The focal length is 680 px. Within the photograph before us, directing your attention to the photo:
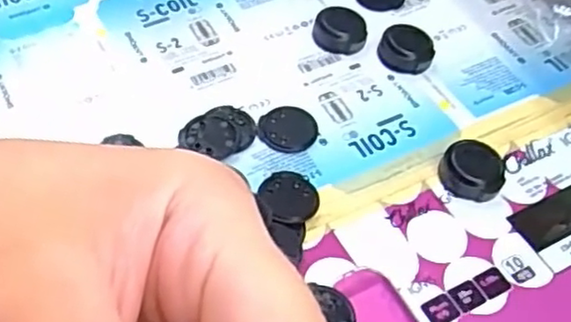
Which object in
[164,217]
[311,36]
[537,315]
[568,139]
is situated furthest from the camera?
[311,36]

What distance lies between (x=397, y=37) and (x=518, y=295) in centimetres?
15.9

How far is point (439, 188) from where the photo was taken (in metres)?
0.342

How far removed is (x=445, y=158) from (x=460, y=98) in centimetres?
4.7

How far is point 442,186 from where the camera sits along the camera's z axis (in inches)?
13.48

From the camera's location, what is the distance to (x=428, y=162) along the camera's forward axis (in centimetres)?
35.0

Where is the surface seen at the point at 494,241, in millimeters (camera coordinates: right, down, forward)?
(98, 38, 326)

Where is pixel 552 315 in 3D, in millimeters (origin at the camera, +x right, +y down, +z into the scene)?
(117, 67, 306)

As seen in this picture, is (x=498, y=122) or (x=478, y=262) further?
(x=498, y=122)

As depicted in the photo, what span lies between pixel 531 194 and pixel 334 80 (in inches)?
4.65

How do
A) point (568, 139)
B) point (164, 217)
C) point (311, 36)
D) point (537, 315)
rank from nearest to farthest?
1. point (164, 217)
2. point (537, 315)
3. point (568, 139)
4. point (311, 36)

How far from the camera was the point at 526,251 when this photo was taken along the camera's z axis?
323 mm

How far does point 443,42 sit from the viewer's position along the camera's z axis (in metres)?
0.402

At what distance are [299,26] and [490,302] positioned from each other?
191 mm

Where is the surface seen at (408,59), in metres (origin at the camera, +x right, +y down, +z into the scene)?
(0.069, -0.057, 0.385)

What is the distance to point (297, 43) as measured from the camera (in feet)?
1.324

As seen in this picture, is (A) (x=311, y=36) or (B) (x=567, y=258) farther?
(A) (x=311, y=36)

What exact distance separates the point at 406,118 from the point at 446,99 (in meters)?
0.027

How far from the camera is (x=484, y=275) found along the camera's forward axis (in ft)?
1.036

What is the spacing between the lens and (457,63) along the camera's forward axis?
1.291 ft

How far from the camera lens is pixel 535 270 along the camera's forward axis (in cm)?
31.8

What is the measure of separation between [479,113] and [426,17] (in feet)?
0.248

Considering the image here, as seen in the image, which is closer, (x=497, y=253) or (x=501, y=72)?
(x=497, y=253)
